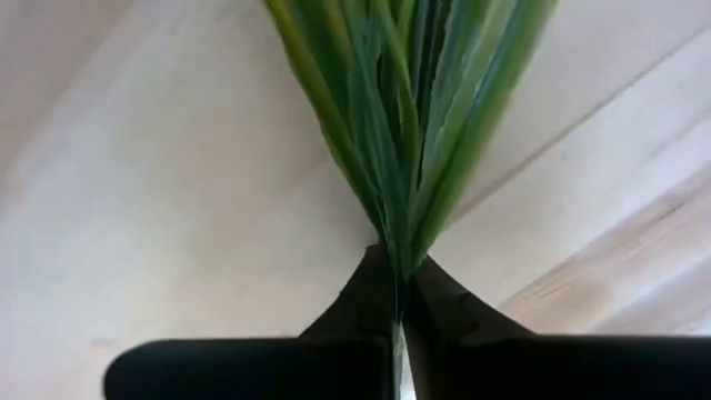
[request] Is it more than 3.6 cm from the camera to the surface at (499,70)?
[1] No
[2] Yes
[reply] 2
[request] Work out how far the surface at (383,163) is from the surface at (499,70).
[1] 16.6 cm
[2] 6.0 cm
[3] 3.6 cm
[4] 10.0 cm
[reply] 3
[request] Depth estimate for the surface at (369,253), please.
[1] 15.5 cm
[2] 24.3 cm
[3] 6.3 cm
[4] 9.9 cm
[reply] 4
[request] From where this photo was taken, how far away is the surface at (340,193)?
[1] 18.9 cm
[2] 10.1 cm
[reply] 2
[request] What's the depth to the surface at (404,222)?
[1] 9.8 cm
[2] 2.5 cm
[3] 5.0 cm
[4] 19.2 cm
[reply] 1
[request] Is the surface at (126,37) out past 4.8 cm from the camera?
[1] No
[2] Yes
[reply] 2
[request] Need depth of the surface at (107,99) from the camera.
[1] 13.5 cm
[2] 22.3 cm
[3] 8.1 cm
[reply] 3
